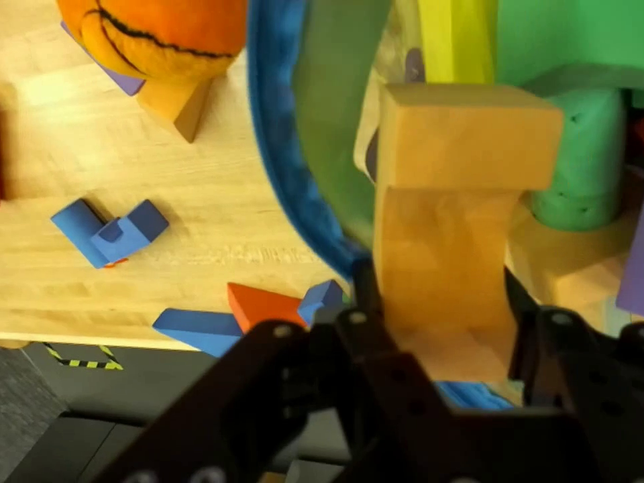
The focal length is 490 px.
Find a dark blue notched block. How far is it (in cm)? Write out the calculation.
Position in the image: (129, 233)
Edge pixels: (100, 251), (160, 214)
Span in the image = √((160 − 100)² + (251 − 214)²) = 70 px
Real span ≈ 8.1 cm
Distance = focal length × real span ÷ span in the image = 490 × 8.1 ÷ 70 = 56.7 cm
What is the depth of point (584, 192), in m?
0.217
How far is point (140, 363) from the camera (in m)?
2.395
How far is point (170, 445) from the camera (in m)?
0.083
